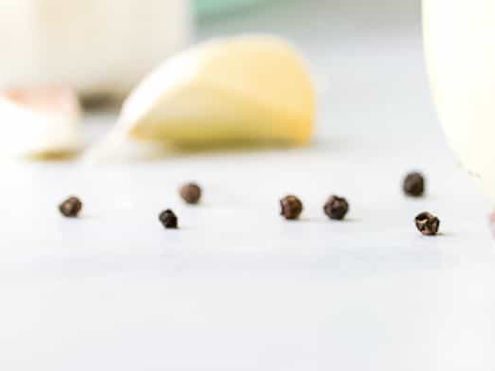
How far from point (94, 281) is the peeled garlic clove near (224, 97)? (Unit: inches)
Somewhere around 3 in.
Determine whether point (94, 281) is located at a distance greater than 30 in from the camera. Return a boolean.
False
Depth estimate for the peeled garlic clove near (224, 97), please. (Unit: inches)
Somewhere near 21 in.
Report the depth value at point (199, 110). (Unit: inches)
Estimated at 21 in.
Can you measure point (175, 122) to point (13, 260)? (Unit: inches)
Best guess: 3 in.
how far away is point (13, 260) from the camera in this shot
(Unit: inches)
Somewhere near 19 in.
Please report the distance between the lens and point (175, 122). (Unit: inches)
Its depth is about 21 in.
